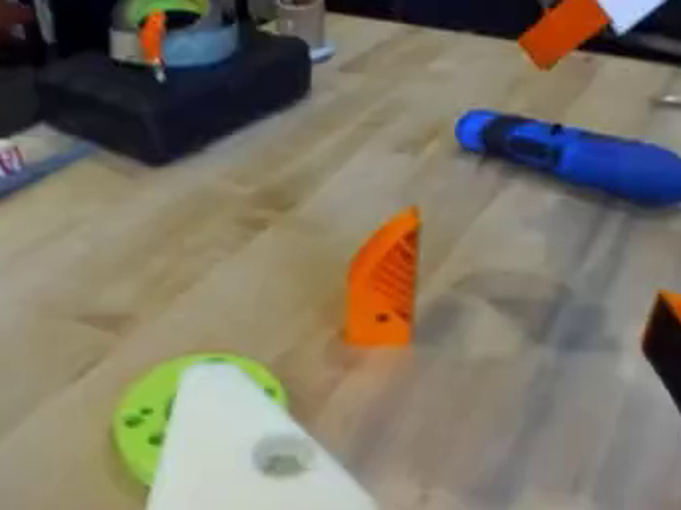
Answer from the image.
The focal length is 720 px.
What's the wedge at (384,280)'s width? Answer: 4.0 cm
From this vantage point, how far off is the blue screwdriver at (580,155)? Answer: 59.4 cm
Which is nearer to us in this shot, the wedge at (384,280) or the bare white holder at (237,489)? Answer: the bare white holder
